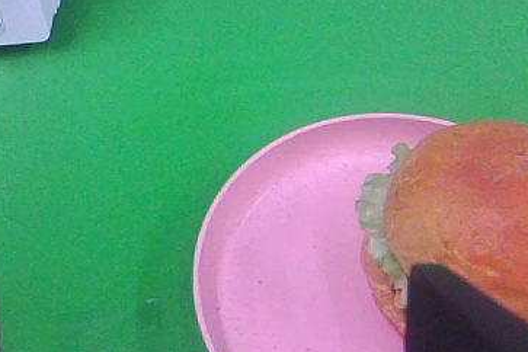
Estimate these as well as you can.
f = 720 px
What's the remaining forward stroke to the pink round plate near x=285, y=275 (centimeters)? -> 23.7 cm in the pointing direction.
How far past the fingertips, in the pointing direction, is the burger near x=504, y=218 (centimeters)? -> 15.3 cm more.
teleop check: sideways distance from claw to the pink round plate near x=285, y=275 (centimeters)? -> About 5.6 cm right, I think.
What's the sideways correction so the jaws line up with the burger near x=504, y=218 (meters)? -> It's 0.126 m right.
